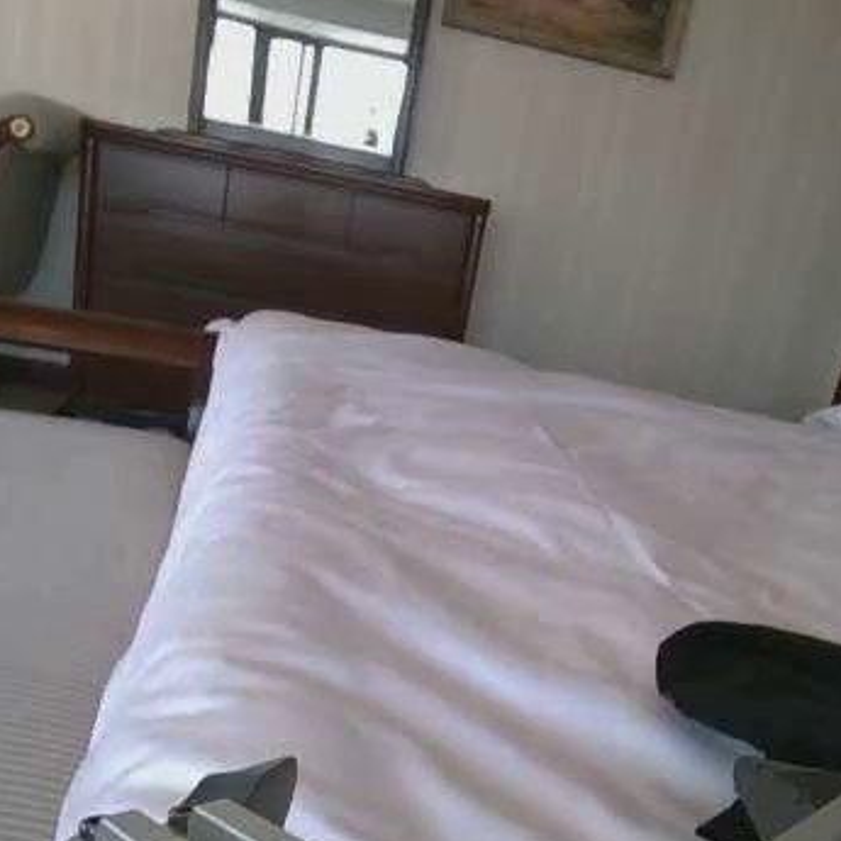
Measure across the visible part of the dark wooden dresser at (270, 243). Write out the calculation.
Actual span ≈ 112.7 cm
Edges: (82, 214), (474, 276)
Span in the image = √((474 - 82)² + (276 - 214)²) = 397 px
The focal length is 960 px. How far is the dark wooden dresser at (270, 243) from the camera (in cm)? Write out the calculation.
Depth = focal length × actual span / span in the image = 960 × 112.7 / 397 = 272.5 cm
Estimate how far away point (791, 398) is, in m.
3.716
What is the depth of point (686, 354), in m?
3.588
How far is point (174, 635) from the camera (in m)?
0.491
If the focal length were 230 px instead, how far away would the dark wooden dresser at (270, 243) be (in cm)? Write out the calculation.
Depth = focal length × actual span / span in the image = 230 × 112.7 / 397 = 65.3 cm
